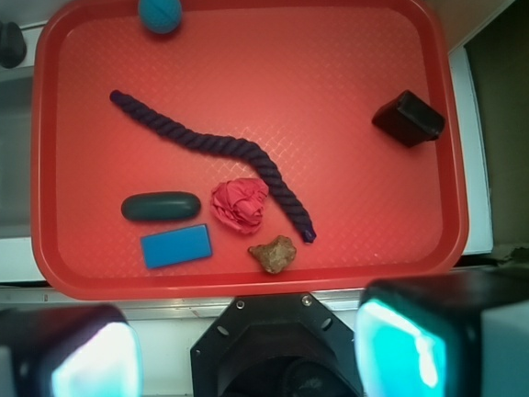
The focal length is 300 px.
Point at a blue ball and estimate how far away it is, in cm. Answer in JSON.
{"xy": [160, 8], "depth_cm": 26.8}
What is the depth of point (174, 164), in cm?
28.8
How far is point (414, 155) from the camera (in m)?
0.29
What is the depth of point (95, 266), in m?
0.28
